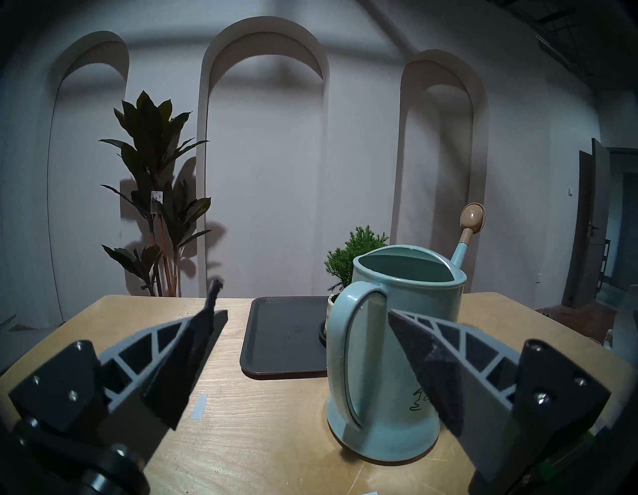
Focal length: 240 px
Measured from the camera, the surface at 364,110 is 1.5 metres away.
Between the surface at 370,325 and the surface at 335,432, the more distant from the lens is the surface at 335,432.
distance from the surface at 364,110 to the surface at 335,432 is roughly 1.7 metres
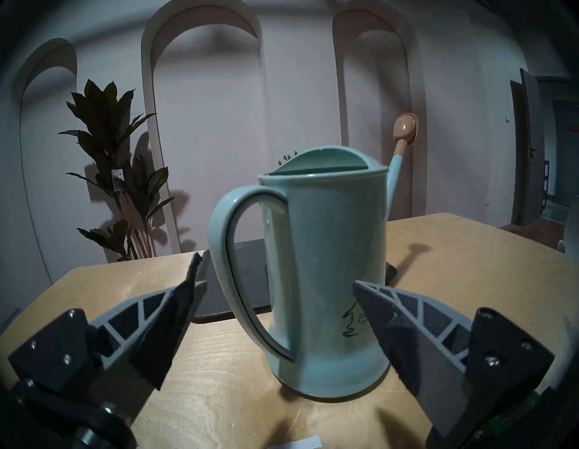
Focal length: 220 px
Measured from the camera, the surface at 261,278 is 0.4 metres away.
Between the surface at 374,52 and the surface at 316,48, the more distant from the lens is the surface at 374,52.
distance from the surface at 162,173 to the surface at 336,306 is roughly 1.4 metres
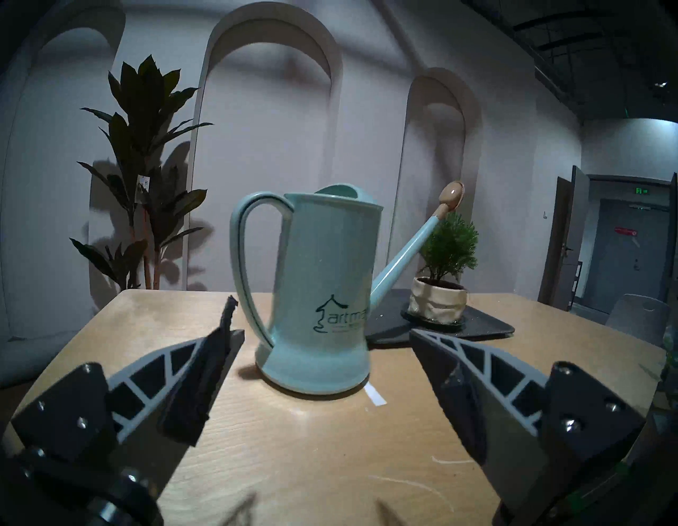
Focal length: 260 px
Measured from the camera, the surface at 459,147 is 2.2 metres away.
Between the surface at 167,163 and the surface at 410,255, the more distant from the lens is the surface at 167,163.
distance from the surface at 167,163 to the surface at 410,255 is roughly 1.4 metres
